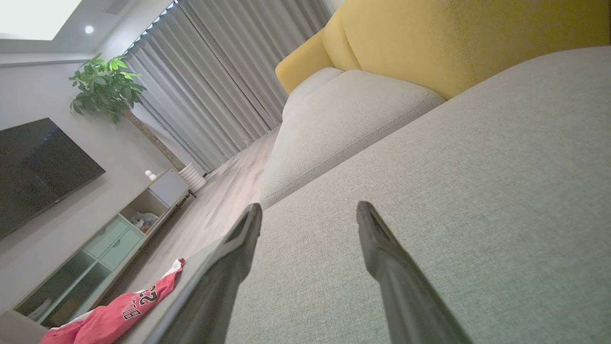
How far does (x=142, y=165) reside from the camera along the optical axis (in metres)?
3.017

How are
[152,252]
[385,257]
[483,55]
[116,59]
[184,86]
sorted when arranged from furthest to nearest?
[184,86] > [116,59] > [152,252] > [483,55] > [385,257]

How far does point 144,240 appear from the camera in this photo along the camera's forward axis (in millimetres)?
2178

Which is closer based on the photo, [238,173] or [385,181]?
[385,181]

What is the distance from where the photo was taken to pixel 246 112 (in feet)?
11.874

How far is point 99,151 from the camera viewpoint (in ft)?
8.502

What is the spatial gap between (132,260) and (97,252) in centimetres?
75.5

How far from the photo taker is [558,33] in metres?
0.418

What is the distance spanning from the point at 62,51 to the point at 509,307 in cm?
443.8

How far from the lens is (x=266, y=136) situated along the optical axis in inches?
137.56

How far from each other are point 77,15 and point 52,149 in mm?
1622

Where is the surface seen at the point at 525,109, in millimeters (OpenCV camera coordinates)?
(252, -94, 260)

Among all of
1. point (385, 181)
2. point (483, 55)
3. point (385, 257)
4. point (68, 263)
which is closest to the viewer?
point (385, 257)

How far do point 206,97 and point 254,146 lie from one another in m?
1.059

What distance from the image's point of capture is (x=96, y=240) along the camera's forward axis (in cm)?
184.5

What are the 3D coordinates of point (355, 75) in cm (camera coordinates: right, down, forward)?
(24.1, -56.5, 113.9)

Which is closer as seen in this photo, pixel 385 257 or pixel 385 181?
pixel 385 257

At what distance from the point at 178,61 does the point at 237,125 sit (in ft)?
3.848

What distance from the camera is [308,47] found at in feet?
8.157

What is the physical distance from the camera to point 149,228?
8.005ft

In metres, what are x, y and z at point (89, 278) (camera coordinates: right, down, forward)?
(-1.776, 0.713, 1.852)

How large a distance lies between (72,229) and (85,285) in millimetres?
564
